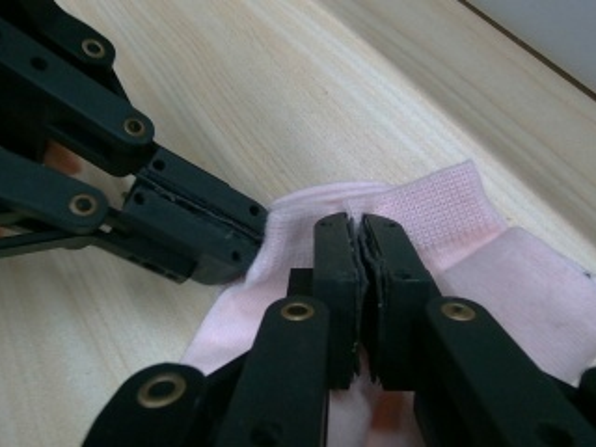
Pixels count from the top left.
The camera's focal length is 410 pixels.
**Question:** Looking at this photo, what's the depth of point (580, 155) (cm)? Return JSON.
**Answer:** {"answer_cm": 13.0}

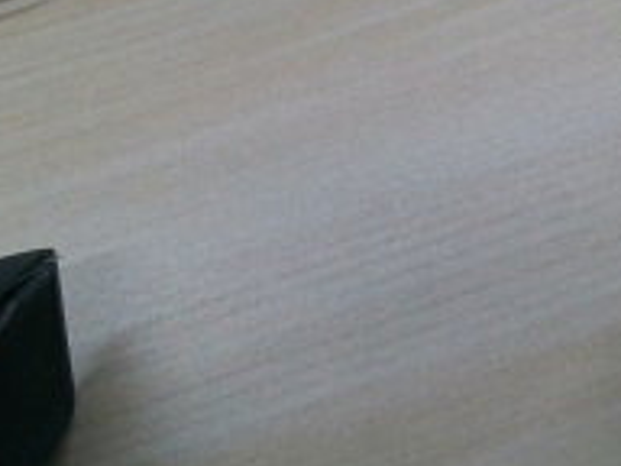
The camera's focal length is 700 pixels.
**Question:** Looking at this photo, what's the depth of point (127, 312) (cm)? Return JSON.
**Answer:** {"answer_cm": 10.5}

